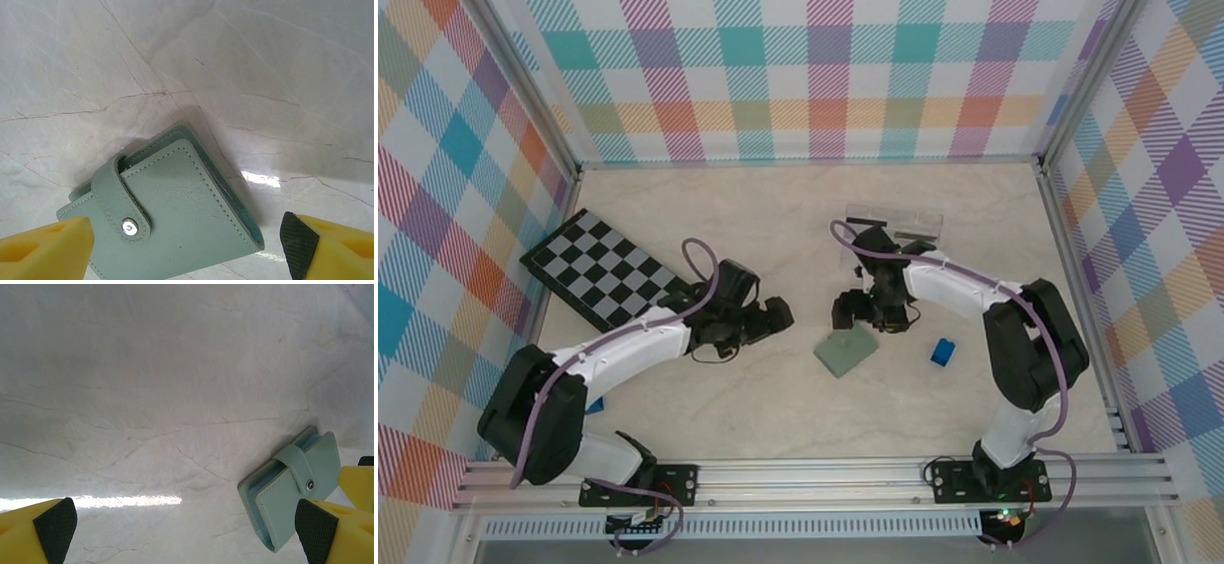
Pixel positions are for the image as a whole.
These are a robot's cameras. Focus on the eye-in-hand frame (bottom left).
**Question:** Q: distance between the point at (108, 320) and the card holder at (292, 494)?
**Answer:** Close to 7.7 inches.

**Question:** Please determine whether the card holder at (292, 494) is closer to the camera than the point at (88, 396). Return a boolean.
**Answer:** false

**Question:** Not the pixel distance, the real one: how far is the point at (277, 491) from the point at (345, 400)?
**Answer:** They're about 5.4 inches apart.

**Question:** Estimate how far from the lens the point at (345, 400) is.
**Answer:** The camera is 9.7 inches from the point at (345, 400).

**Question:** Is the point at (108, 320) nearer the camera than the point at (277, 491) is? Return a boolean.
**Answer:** true

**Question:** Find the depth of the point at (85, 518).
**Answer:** Maybe 5.6 inches.

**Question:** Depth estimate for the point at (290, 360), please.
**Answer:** Looks like 7.7 inches.

